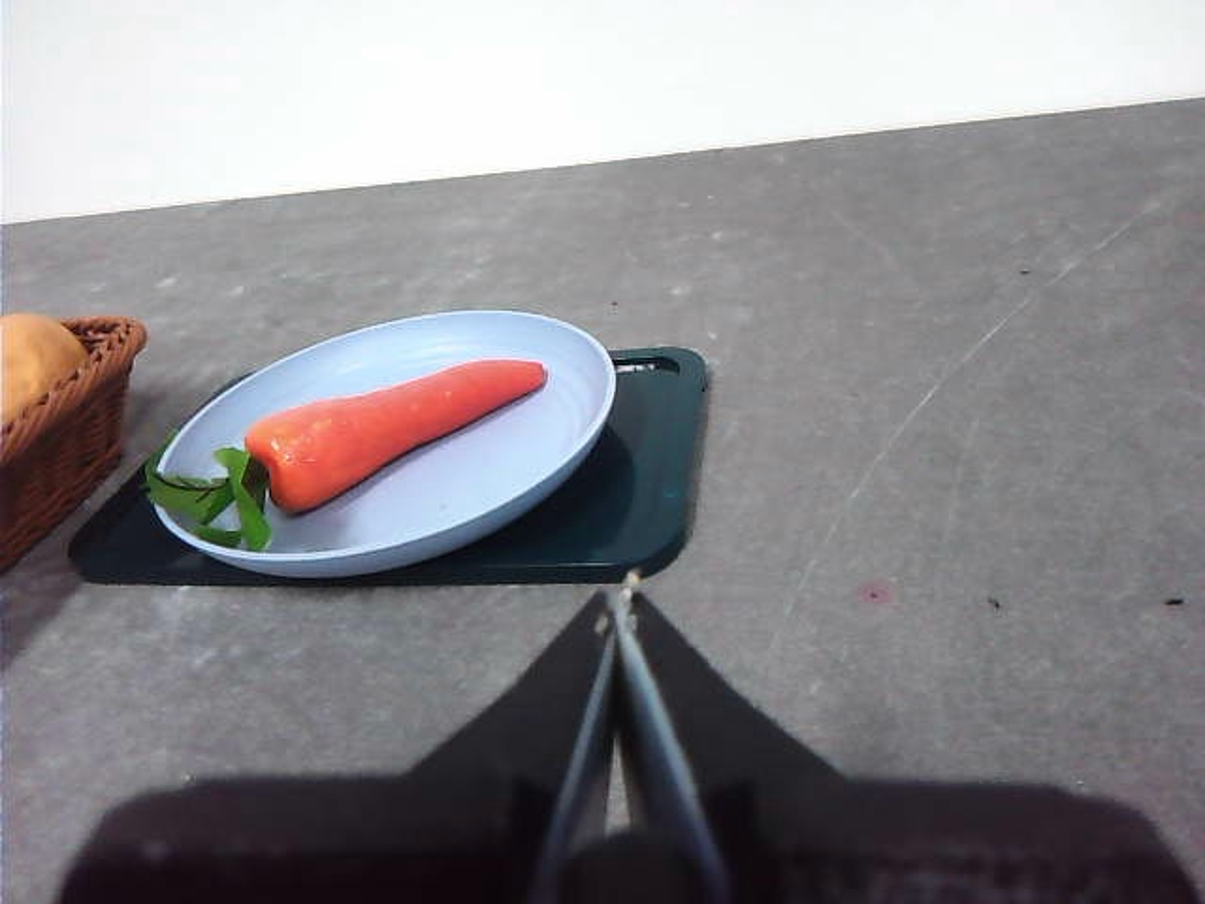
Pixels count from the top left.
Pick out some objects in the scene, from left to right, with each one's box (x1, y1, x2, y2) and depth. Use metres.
1. brown wicker basket: [0, 316, 147, 571]; 0.377 m
2. dark green tray: [70, 348, 706, 586]; 0.337 m
3. light blue plate: [156, 311, 616, 578]; 0.355 m
4. orange toy carrot: [245, 360, 546, 512]; 0.340 m

